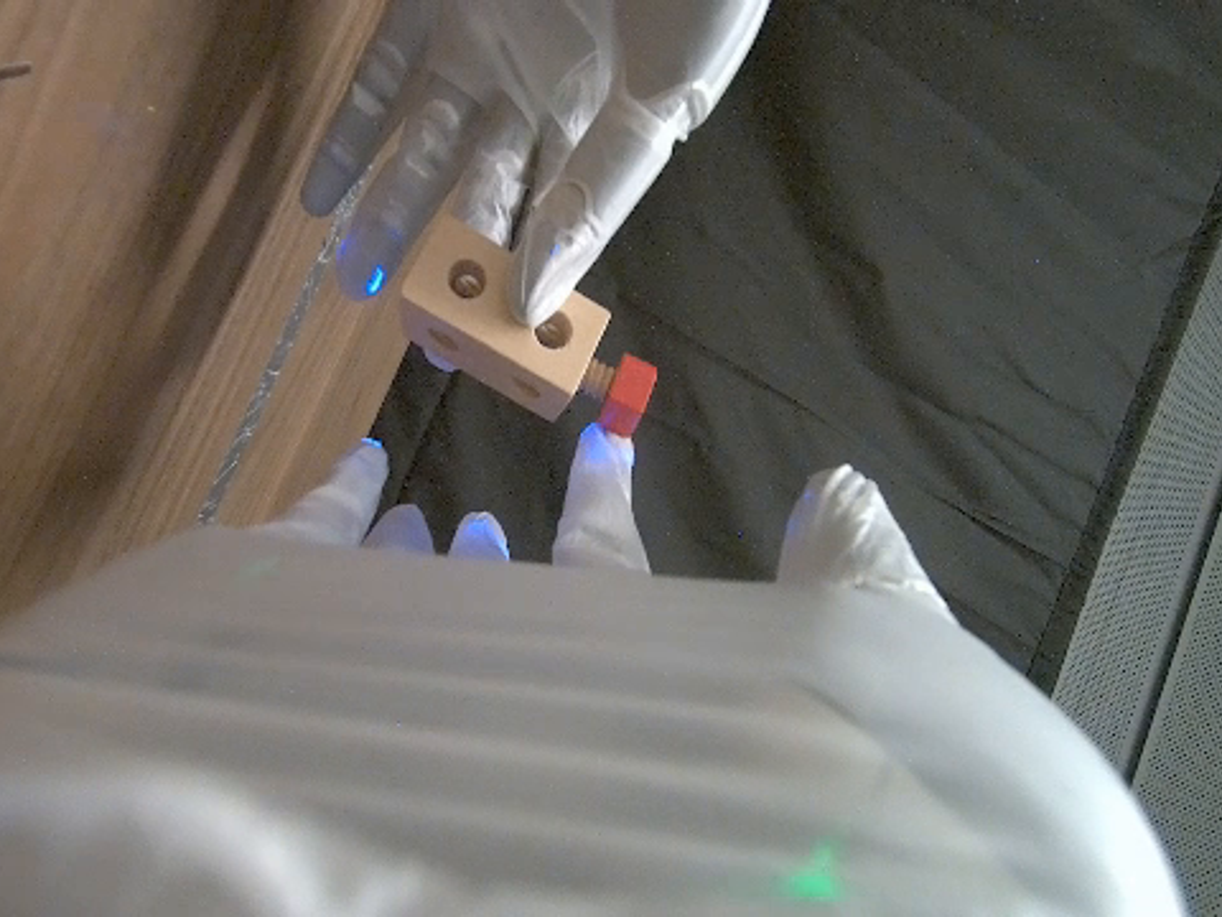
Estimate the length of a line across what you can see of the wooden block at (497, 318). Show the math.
Physical size ≈ 5.8 cm
Edges: (410, 266), (585, 371)
Size in the image = √((585 - 410)² + (371 - 266)²) = 204 px
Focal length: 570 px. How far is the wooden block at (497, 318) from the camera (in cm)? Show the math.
Distance from the camera = focal length · physical size / size in the image = 570 · 5.8 / 204 = 16.2 cm
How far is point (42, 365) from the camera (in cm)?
17.4
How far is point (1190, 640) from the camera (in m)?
1.161
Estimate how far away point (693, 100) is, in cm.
16.5
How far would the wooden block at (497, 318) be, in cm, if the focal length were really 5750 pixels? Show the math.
Distance from the camera = focal length · physical size / size in the image = 5750 · 5.8 / 204 = 163.5 cm
